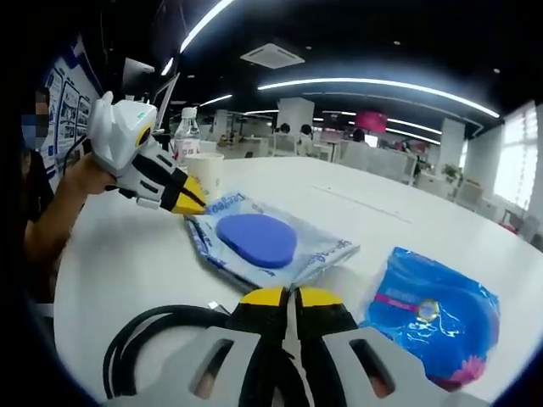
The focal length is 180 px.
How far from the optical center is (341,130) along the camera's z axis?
11.059 feet

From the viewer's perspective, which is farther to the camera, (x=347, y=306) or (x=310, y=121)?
(x=310, y=121)

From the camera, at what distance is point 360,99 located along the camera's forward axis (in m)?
3.828

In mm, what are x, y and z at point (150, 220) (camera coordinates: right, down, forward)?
(-211, 22, 217)

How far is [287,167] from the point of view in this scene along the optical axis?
2.279ft

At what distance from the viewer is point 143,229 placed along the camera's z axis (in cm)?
19.5

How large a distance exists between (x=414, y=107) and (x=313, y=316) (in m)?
5.312

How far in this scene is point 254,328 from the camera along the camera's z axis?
0.062 metres

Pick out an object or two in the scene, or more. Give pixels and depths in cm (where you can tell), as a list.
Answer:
- bottle (187,131): 28.9 cm
- blue packet (432,315)

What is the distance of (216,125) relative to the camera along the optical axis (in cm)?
450.7

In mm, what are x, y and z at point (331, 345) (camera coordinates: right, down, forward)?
(16, 50, 49)

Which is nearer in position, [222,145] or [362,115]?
[362,115]

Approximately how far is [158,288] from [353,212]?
337mm

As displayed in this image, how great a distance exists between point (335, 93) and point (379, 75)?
151.8 cm

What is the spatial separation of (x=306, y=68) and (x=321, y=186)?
12.364 ft

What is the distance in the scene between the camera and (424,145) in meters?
3.839

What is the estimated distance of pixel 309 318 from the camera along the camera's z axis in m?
0.071

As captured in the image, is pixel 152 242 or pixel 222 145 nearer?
pixel 152 242
